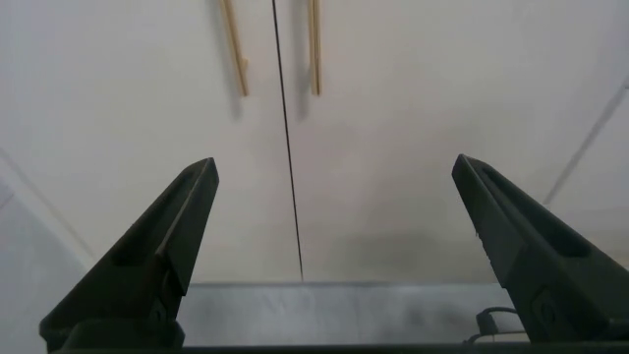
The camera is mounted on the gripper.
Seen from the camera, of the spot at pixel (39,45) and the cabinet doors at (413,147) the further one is the cabinet doors at (413,147).
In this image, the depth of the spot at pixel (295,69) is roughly 33.6 cm.
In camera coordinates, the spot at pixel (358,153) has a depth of 42.2 cm.
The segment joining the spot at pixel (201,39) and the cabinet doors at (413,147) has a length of 27.9 cm.
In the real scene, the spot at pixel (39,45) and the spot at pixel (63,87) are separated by 4.4 cm, point to point.
